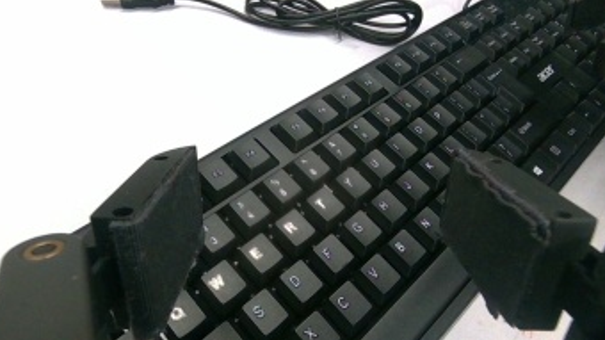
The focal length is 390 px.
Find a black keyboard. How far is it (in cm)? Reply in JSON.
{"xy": [324, 298], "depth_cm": 15.7}
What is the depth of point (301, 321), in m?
0.148
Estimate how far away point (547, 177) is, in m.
0.208
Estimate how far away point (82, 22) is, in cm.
23.7
